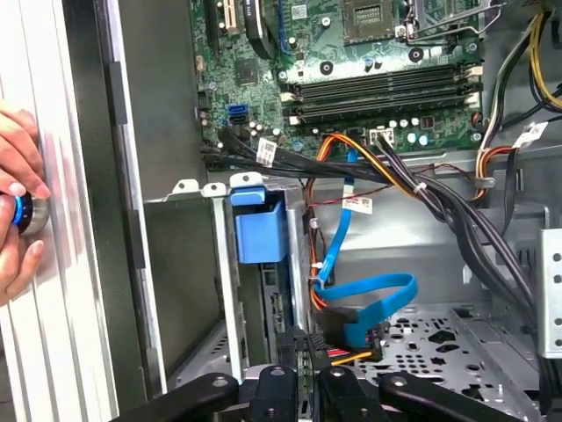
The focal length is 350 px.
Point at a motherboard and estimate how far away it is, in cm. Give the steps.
Position in the image: (293, 72)
Endpoints: (197, 78), (479, 78)
Size in the image = 479 − 197 = 282 px
True size ≈ 24.4 cm
Depth = focal length × true size ÷ size in the image = 350 × 24.4 ÷ 282 = 30.3 cm
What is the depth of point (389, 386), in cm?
10.5
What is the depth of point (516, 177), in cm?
23.2
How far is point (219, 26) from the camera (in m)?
0.310
